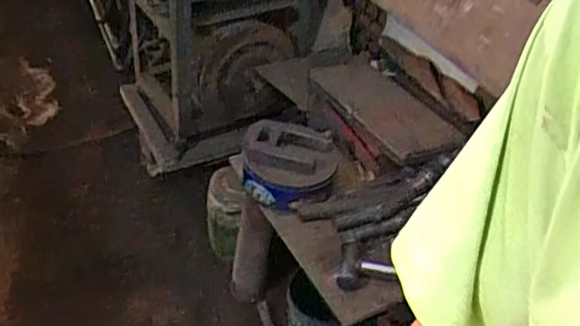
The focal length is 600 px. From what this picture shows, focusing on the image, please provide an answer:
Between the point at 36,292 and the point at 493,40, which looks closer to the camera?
the point at 493,40

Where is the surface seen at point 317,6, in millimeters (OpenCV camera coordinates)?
(85, -480, 1840)

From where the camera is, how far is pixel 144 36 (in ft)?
5.603

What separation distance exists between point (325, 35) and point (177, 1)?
1.702 ft

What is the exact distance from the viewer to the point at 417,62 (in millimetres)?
1503

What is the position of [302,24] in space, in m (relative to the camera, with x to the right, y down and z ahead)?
(0.039, -0.425, 1.834)

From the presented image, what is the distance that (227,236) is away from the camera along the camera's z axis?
60.41 inches

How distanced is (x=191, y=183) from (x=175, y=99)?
0.934 feet

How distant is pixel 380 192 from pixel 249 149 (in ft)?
0.917

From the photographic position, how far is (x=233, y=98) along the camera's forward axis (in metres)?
1.734

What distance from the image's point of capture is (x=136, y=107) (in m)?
1.653

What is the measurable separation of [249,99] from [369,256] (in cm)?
80.7

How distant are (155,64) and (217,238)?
2.005ft

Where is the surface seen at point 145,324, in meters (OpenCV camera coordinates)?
(-0.356, 0.399, 1.481)

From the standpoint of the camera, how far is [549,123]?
26.9 centimetres

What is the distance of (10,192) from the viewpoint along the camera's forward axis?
1.776 m

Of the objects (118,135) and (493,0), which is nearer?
(493,0)

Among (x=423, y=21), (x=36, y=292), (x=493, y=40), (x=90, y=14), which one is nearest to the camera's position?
(x=493, y=40)

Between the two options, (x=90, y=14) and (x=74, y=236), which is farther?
(x=90, y=14)

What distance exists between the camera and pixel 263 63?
172.9 cm

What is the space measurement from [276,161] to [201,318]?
0.564 m

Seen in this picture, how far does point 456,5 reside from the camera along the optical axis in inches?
44.88

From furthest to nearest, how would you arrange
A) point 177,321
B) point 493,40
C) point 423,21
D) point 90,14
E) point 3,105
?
point 90,14, point 3,105, point 177,321, point 423,21, point 493,40
